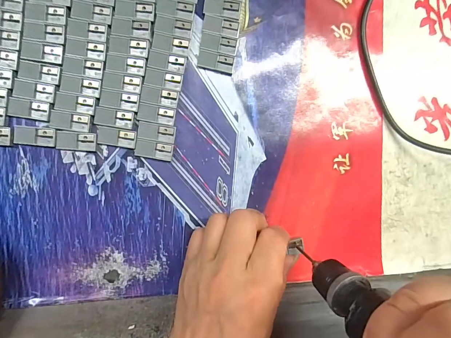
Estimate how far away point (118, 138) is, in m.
0.218
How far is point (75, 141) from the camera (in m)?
0.213
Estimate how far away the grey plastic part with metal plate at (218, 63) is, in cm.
22.5
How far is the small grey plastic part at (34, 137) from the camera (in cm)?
21.1
